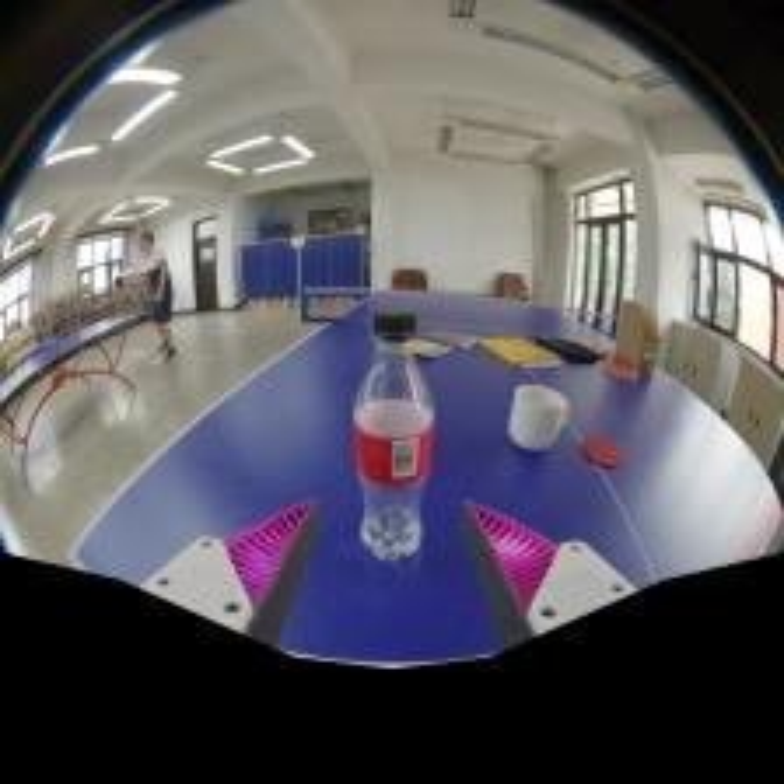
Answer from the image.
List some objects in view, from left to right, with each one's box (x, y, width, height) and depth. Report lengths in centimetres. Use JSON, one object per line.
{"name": "clear plastic bottle", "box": [354, 312, 80, 248], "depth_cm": 21.5}
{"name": "brown chair", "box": [392, 270, 35, 20], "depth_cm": 588.1}
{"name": "yellow book", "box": [480, 336, 84, 32], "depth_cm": 98.0}
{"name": "brown chair", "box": [497, 273, 31, 28], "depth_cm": 579.8}
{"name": "white cup", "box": [508, 385, 62, 67], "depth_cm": 43.6}
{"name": "red round coaster", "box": [581, 438, 42, 31], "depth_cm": 45.8}
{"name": "red round coaster", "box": [602, 360, 38, 22], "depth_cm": 87.2}
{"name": "brown cardboard box", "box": [616, 301, 42, 73], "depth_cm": 88.3}

